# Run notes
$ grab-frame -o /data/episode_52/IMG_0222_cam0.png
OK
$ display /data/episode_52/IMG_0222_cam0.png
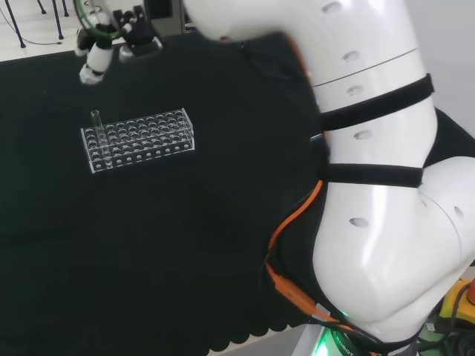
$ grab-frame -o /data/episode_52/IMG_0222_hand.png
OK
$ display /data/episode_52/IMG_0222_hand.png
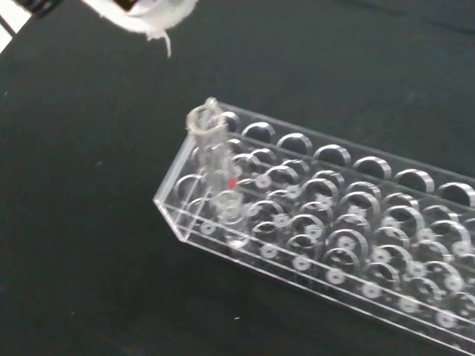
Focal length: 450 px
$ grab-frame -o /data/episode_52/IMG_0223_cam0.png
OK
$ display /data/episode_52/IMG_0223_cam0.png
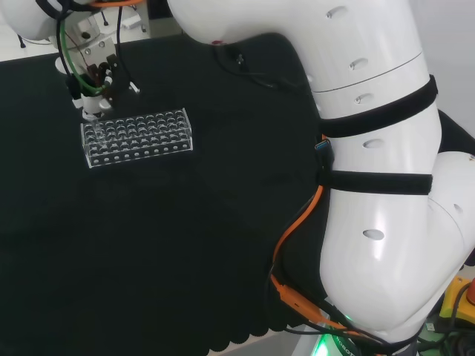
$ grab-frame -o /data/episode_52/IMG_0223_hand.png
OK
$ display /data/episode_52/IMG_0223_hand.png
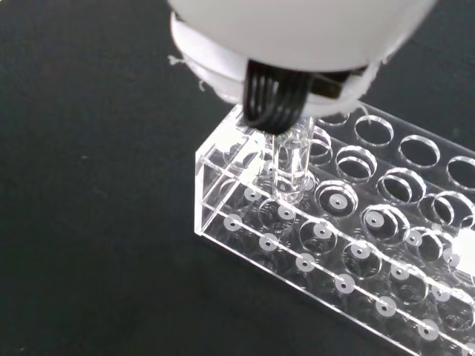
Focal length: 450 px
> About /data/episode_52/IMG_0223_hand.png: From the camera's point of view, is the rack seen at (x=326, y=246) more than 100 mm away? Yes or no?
Yes
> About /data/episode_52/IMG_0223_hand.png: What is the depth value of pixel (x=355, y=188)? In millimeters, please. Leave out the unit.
293
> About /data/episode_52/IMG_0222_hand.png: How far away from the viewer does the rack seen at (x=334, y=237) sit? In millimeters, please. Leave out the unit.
324
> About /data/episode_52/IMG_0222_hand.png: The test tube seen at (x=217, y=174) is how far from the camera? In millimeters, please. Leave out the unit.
236
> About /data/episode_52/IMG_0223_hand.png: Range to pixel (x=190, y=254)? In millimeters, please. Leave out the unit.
256
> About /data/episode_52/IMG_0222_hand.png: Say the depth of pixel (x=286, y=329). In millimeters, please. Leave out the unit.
299
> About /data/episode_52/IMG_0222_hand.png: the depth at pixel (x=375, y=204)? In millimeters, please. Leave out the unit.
333
